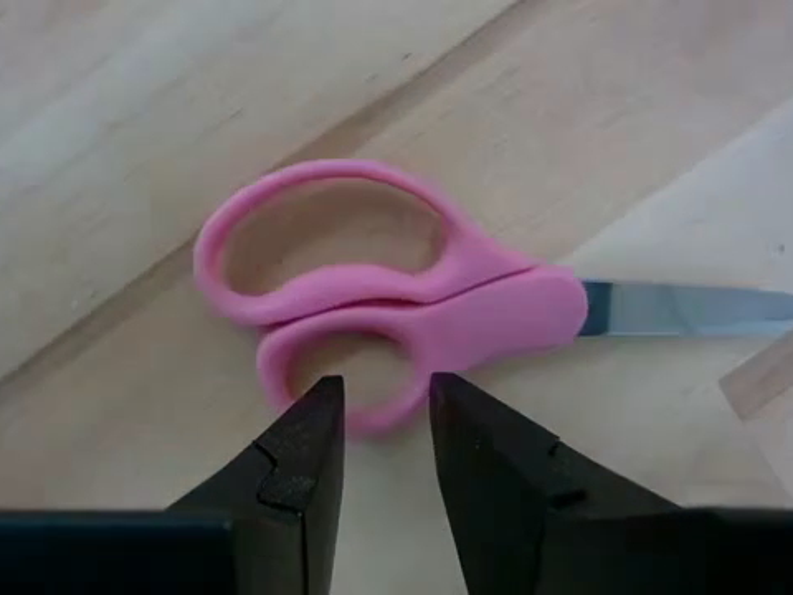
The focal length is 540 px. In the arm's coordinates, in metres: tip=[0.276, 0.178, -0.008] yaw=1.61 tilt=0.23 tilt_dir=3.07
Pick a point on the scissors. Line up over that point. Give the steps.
Scissors: pixel (418, 306)
Where the gripper would land: (387, 390)
Offset right in the picture ≈ 0.006 m
Offset up in the picture ≈ 0.018 m
Picture right, in the arm's axes = (cos(yaw), sin(yaw)) = (cos(1.61), sin(1.61)) = (-0.039, 0.999)
Picture up, in the arm's axes = (-sin(yaw), cos(yaw)) = (-0.999, -0.039)
Move = offset right × picture right + offset up × picture up = 0.006 × (-0.039, 0.999) + 0.018 × (-0.999, -0.039) = (-0.018, 0.005) m
New position = tip + move = (0.276, 0.178) + (-0.018, 0.005) = (0.258, 0.183) m
Length of the move = √((-0.018)² + 0.005²) = 0.019 m
Lined up already (within 0.02 m)? 0.019 < 0.02, so yes
